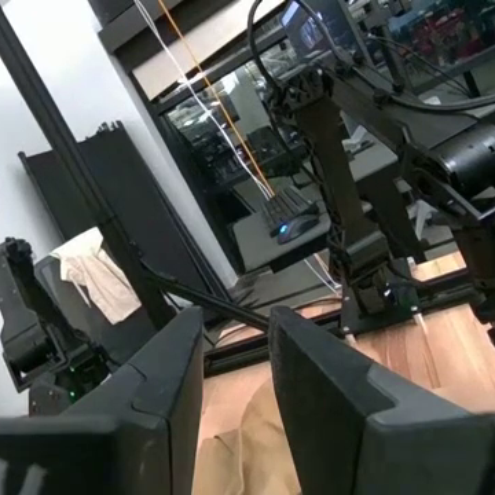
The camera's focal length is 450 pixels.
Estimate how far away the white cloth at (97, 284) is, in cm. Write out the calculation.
Physical span ~ 43.7 cm
Opposite edges: (71, 239), (118, 321)
Span in the image = sqrt((118 - 71)**2 + (321 - 239)**2) = 95 px
Depth = focal length * physical span / span in the image = 450 * 43.7 / 95 = 207.0 cm
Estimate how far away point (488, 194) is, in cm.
37.3
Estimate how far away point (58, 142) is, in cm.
76.7
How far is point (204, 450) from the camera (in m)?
0.624
